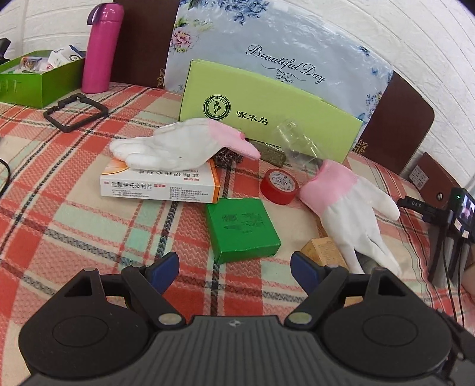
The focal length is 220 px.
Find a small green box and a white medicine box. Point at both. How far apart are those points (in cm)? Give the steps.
Small green box: at (243, 229), depth ≈ 20.2 cm
White medicine box: at (160, 181), depth ≈ 18.9 cm
Gap in the image plane ≈ 8.6 cm
Depth gap = 20.2 − 18.9 = 1.3 cm
Distance = √(gap in the image plane² + depth gap²) = √(8.6² + 1.3²) = 8.7 cm
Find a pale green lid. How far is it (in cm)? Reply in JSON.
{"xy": [267, 116], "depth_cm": 28.8}
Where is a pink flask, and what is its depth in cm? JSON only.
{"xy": [102, 47], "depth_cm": 29.5}
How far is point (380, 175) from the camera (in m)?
0.45
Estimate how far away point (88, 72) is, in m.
0.32
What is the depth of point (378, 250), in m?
0.19
